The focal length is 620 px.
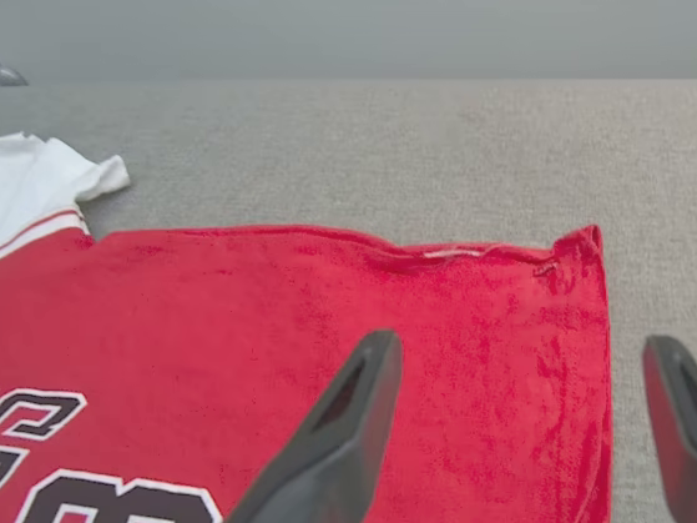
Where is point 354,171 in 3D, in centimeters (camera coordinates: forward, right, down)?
(36.8, 0.5, -5.2)

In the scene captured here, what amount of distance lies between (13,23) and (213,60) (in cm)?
25.6

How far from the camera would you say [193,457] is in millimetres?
259

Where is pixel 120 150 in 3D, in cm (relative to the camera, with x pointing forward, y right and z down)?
(44.0, -14.2, -7.1)

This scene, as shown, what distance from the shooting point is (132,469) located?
263 millimetres

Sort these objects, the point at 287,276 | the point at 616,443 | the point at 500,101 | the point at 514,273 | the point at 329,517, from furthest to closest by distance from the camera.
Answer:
the point at 500,101 → the point at 287,276 → the point at 514,273 → the point at 616,443 → the point at 329,517

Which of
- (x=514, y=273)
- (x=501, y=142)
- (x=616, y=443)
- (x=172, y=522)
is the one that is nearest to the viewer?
(x=616, y=443)

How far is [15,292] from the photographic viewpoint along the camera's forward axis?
1.153ft

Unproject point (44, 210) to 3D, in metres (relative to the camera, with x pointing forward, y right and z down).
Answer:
(0.386, -0.164, -0.028)

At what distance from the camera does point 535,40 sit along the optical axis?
604 mm

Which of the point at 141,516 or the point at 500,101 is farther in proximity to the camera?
the point at 500,101

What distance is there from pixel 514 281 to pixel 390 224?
80 mm

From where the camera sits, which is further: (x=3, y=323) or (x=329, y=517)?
(x=3, y=323)

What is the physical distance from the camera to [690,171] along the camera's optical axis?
30.8 cm

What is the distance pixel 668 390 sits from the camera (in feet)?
0.271

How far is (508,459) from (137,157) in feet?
1.022

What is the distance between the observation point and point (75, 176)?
40.5 cm

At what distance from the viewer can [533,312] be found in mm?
260

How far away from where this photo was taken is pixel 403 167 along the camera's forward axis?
0.362 metres

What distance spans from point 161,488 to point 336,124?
24.7cm

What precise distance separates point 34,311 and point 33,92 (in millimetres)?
277

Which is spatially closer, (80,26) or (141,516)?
(141,516)

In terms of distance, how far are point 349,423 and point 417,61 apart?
64.0 cm
